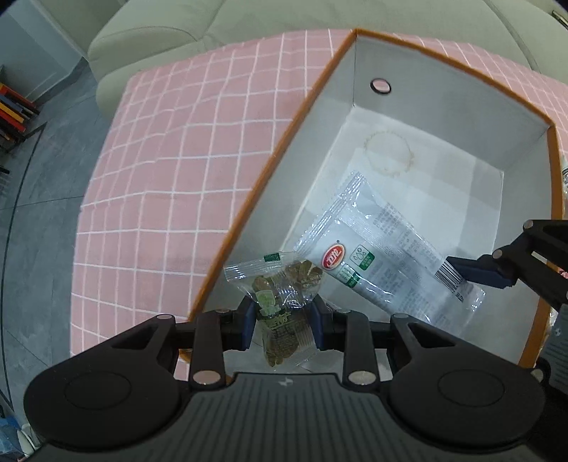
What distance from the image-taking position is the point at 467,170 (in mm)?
239

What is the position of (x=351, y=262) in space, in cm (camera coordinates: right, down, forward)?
(3.9, 1.5, 15.1)

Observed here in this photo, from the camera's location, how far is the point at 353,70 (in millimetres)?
223

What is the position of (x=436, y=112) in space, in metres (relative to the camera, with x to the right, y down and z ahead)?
(0.161, -0.133, 0.225)

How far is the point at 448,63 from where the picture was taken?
160mm

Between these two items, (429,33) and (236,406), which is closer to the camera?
(236,406)

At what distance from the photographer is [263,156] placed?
11.01 inches

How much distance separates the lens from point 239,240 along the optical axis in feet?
0.512

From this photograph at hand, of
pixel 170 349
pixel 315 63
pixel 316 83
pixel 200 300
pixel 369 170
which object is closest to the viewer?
pixel 170 349

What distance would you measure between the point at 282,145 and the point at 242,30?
410mm

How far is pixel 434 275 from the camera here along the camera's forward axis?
0.147 m

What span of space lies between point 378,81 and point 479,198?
166 millimetres

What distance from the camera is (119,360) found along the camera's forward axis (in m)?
0.059

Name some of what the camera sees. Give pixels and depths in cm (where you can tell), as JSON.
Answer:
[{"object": "open cardboard box", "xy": [288, 137], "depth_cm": 15.8}, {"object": "faint ring stain", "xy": [388, 156]}, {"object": "white grid", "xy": [170, 170], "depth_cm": 29.4}, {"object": "long white-and-clear sachet", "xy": [383, 256]}]

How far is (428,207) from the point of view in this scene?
0.789ft

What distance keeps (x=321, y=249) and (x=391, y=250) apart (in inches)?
1.70

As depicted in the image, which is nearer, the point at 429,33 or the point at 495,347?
the point at 495,347

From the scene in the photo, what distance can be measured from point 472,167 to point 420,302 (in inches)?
7.85
